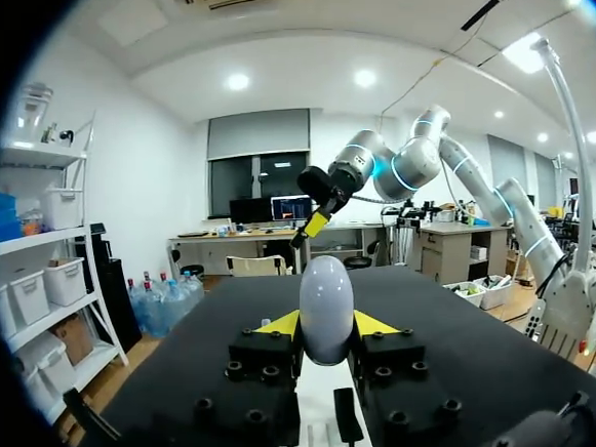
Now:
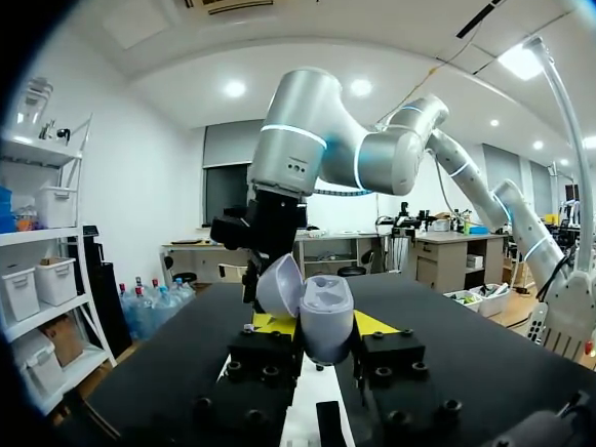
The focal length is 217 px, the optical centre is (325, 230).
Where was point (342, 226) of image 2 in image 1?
[347, 215]
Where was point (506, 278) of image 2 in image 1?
[509, 270]
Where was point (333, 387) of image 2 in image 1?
[347, 374]
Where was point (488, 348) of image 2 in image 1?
[486, 341]
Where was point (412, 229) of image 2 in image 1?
[417, 219]
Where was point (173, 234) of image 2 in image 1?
[180, 227]
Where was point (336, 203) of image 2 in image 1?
hidden
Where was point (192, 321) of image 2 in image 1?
[208, 317]
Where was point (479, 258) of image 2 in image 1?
[483, 250]
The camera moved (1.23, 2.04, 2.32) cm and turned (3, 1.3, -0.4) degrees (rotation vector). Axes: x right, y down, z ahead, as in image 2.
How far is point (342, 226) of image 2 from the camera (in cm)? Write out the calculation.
Match in image 1: (347, 215)
Lens distortion: small
Without the rotation = (347, 215) rotated by (-3, -1.3, 0.4) degrees = (342, 227)
Disparity in y = 227 − 226 = 1 px, too small to triangulate
Depth ≈ 287.5 cm
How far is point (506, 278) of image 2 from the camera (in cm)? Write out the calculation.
Match in image 1: (509, 270)
Lens distortion: too large to triangulate
Depth ≈ 200.9 cm
